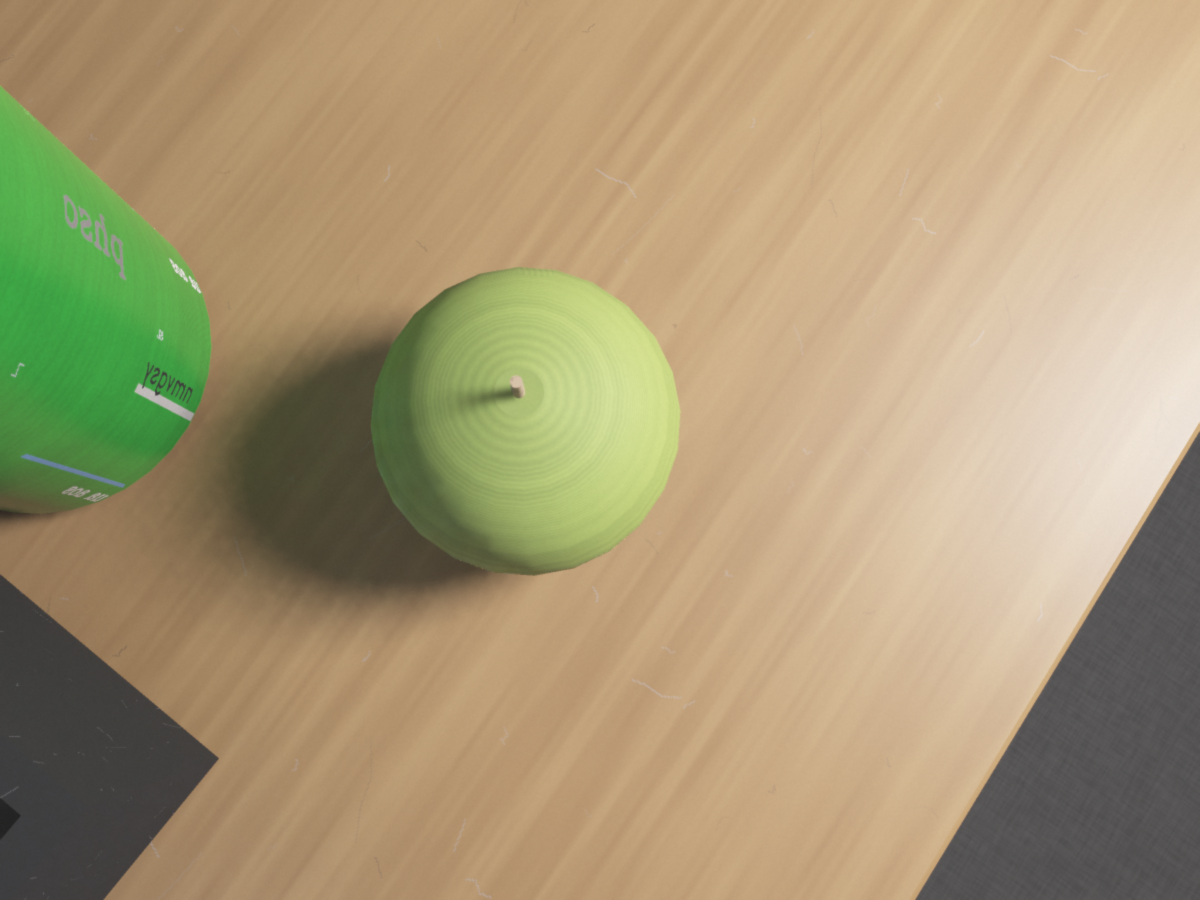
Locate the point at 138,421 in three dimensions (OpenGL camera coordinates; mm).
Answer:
(-108, 7, -256)

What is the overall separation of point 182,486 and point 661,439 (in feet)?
0.434

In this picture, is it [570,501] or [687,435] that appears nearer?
[570,501]

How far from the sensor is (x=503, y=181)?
30.1 centimetres

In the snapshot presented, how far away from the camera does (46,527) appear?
0.931 feet

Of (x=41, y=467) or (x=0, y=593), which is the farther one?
(x=0, y=593)

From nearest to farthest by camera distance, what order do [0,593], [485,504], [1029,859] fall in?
[485,504] → [0,593] → [1029,859]

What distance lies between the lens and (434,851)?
10.73 inches

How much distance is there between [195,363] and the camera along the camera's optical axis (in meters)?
0.275

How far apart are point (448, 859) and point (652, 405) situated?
0.128 m

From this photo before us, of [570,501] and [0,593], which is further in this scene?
[0,593]

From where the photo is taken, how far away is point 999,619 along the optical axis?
28.4 centimetres

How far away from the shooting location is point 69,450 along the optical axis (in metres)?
0.239

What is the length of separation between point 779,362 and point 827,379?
0.045ft

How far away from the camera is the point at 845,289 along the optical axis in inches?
11.72

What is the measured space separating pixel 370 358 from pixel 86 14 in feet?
0.424

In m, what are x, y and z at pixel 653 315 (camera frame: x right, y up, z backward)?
(0.015, 0.036, -0.296)

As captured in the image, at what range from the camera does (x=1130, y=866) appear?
1.023 meters

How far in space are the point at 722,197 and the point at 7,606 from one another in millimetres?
211

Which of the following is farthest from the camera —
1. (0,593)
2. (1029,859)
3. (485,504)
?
(1029,859)

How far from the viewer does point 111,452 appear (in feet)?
0.838

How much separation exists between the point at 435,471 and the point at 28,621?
4.62 inches

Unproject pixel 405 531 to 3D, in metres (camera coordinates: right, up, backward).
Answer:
(-0.051, -0.021, -0.285)
